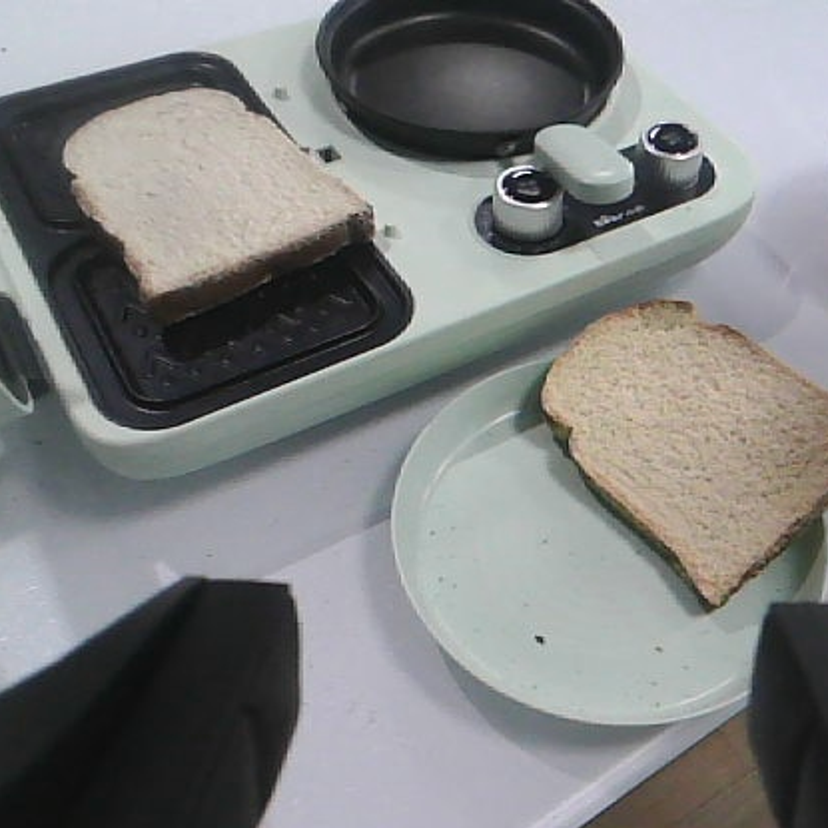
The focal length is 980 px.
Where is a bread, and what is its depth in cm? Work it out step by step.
Position in the image: (717, 449)
Edges: (601, 320), (803, 526)
Span in pixels = √((803 − 601)² + (526 − 320)²) = 289 px
Physical span ≈ 13.6 cm
Depth = focal length × physical span ÷ span in pixels = 980 × 13.6 ÷ 289 = 46.1 cm
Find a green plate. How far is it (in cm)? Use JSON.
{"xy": [533, 587], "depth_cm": 41.4}
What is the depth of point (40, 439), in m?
0.45
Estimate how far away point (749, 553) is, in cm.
41.2
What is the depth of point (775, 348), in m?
0.52
